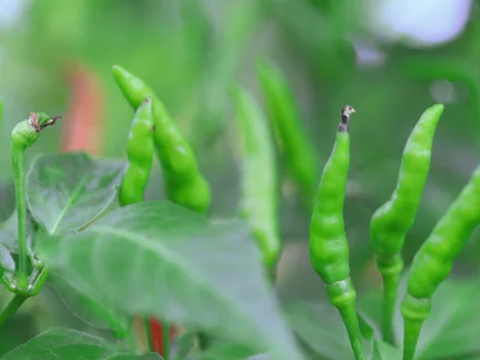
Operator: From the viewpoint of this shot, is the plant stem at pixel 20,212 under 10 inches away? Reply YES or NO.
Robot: YES
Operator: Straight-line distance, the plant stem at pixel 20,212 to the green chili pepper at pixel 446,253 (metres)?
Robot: approximately 0.083 metres
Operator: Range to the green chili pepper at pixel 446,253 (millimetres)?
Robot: approximately 215 millimetres
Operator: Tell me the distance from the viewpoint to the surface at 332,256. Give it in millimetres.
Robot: approximately 217 millimetres
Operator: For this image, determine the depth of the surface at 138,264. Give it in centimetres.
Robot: approximately 18.8 centimetres
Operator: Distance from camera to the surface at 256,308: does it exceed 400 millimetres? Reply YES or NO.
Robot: NO
